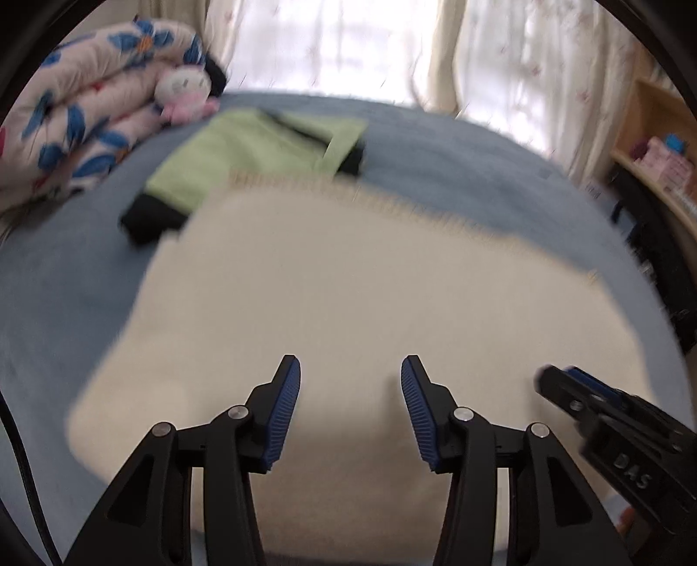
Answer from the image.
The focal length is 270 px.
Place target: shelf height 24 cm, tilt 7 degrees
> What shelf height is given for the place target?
24 cm
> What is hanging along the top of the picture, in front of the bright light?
Pale patterned curtains
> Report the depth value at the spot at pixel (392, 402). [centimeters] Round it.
about 15 cm
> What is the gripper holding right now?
Nothing, it's empty
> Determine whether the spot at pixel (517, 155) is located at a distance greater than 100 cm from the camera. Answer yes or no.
no
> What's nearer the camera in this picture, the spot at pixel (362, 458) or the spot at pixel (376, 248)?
the spot at pixel (362, 458)
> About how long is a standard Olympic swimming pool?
An Olympic swimming pool is 50 metres long.
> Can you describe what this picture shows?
A black gripper with open jaws is above a bed where a cream cloth item and a green and black cloth item are laid out, with patterned bedding and curtained windows behind.
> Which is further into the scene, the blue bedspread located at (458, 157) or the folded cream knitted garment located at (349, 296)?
the blue bedspread
